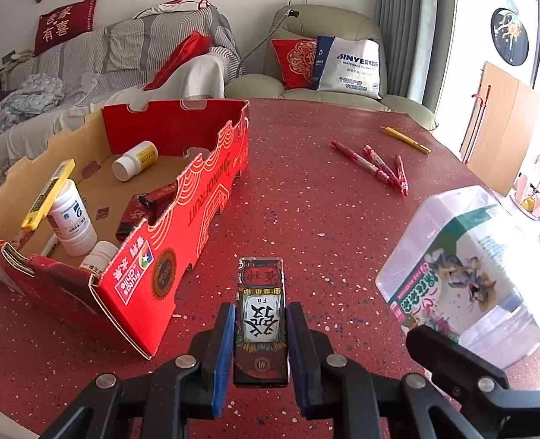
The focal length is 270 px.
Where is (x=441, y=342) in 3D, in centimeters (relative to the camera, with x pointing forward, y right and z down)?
(8.3, 7.1, 4.8)

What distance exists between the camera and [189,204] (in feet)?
0.609

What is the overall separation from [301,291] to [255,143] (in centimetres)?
28.4

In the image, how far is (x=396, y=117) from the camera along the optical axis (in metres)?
0.651

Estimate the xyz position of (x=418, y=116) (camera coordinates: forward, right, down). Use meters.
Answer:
(0.998, 0.667, -0.478)

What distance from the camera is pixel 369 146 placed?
430 mm

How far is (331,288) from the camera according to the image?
0.697ft

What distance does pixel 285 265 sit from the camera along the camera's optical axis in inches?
9.06

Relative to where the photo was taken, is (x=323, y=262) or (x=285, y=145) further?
(x=285, y=145)

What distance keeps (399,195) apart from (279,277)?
0.275m

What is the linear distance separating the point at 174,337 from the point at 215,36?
178.7 centimetres

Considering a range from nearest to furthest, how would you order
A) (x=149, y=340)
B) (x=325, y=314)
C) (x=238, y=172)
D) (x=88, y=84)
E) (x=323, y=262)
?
1. (x=149, y=340)
2. (x=325, y=314)
3. (x=323, y=262)
4. (x=238, y=172)
5. (x=88, y=84)

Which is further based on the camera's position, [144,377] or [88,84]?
[88,84]

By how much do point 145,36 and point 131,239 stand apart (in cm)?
189.5

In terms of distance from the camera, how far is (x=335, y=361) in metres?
0.074

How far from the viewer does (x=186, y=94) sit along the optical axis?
3.265 ft

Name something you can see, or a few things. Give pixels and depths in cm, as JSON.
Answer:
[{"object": "upright white bottle", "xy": [72, 222], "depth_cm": 19.1}, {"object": "small dark card box", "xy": [262, 321], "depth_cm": 11.2}, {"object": "red cardboard tray", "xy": [197, 226], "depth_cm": 21.0}, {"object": "white bag", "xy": [352, 64], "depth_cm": 104.9}, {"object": "red speckled tabletop", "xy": [309, 192], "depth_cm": 32.1}, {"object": "dark red box", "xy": [145, 205], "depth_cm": 25.3}]

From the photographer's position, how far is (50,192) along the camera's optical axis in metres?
0.164
